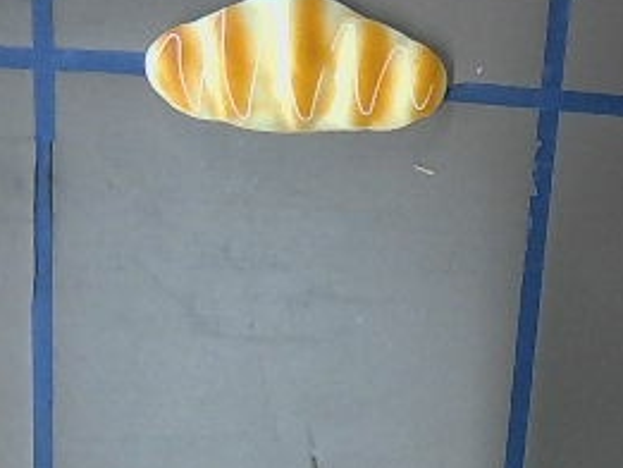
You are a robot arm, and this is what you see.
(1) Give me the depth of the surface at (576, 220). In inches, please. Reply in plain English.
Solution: Seen from the camera, the surface at (576, 220) lies at a depth of 21 inches.
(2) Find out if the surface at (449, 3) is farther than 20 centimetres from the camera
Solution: yes
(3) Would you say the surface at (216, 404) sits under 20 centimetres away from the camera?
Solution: no
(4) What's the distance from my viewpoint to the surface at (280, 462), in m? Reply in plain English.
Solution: Measured from the camera, the surface at (280, 462) is 0.57 metres away.
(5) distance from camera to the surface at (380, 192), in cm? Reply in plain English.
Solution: The distance between the lens and the surface at (380, 192) is 55 centimetres.
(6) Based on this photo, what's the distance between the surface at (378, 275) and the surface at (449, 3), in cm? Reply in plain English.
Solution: The Euclidean distance from the surface at (378, 275) to the surface at (449, 3) measures 13 centimetres.
